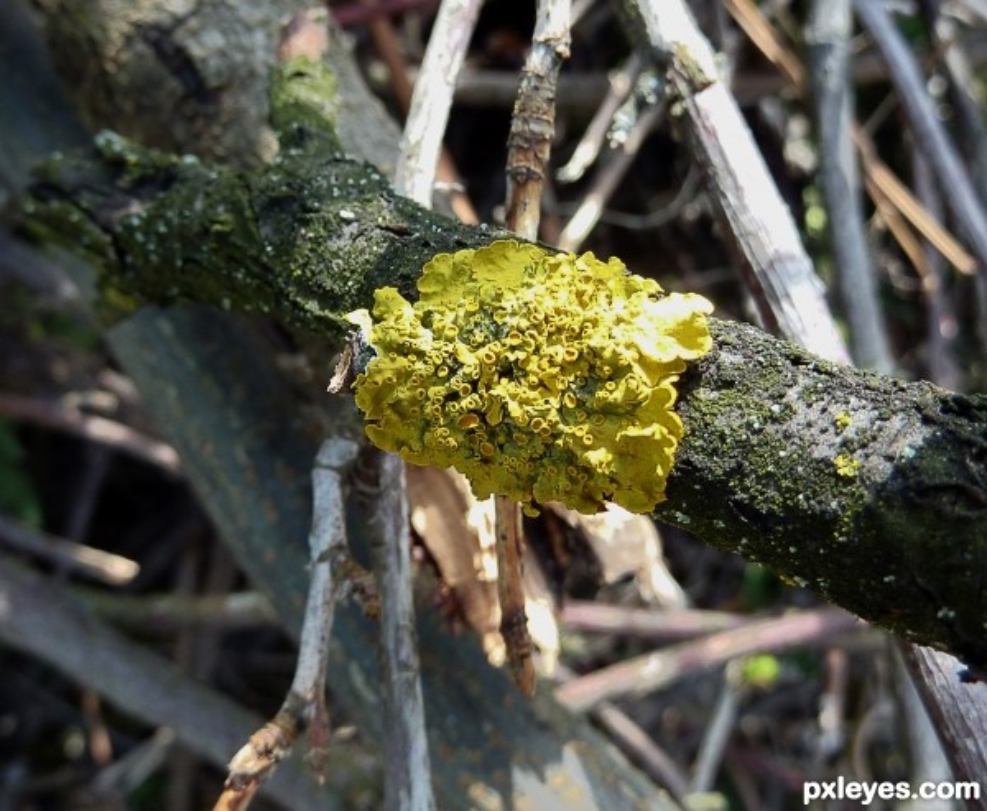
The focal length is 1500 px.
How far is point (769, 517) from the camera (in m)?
0.183
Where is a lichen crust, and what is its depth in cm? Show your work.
Pixel: (535, 375)
Edges: (374, 359), (673, 392)
Size in pixels = sqrt((673 - 374)^2 + (392 - 359)^2) = 301 px
Actual size: about 3.8 cm
Distance from the camera = focal length * actual size / size in pixels = 1500 * 3.8 / 301 = 18.9 cm
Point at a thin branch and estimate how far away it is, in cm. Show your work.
Pixel: (701, 655)
Edges: (560, 698), (856, 619)
Size in pixels = sqrt((856 - 560)^2 + (698 - 619)^2) = 306 px
Actual size: about 6.4 cm
Distance from the camera = focal length * actual size / size in pixels = 1500 * 6.4 / 306 = 31.4 cm
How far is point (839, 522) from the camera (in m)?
0.179
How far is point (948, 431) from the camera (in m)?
0.178
